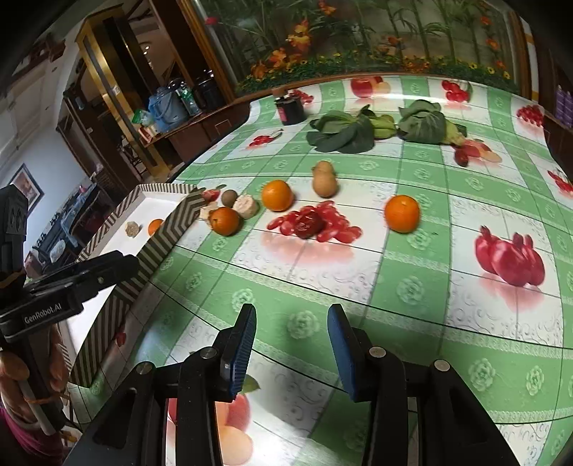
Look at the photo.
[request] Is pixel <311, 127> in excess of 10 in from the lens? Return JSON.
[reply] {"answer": true}
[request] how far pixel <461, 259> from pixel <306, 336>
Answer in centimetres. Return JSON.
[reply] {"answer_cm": 13.8}
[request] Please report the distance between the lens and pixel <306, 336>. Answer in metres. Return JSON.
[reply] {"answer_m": 0.146}
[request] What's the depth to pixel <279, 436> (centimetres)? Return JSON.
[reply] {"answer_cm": 10.5}
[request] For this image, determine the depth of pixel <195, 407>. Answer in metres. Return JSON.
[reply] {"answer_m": 0.049}
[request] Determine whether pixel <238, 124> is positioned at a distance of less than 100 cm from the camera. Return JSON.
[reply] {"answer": true}
